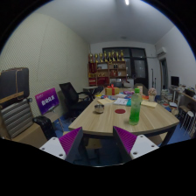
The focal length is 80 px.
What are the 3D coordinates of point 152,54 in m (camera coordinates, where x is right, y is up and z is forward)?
(2.978, 2.356, 2.836)

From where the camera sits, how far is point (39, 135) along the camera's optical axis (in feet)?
2.17

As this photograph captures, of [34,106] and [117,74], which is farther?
[117,74]

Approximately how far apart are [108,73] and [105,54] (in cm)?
100.2

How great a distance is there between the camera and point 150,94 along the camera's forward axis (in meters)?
0.75

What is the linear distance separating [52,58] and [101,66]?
2.50m

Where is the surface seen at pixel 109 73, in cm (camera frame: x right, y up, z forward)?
(53.3, 115.4, 345.0)

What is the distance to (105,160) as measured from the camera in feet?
2.48

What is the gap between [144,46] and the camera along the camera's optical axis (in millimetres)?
2847

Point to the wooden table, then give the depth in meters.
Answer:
(118, 123), 0.447 meters

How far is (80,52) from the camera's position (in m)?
2.72

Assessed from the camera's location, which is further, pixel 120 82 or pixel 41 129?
pixel 120 82

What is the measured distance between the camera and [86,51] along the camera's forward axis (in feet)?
10.67

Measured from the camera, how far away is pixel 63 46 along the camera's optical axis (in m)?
1.66

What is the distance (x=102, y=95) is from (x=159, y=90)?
3.89 metres

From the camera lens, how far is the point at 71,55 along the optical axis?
7.028ft

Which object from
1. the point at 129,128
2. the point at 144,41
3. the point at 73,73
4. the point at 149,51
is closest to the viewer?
the point at 129,128

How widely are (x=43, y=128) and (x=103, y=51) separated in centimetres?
400.2
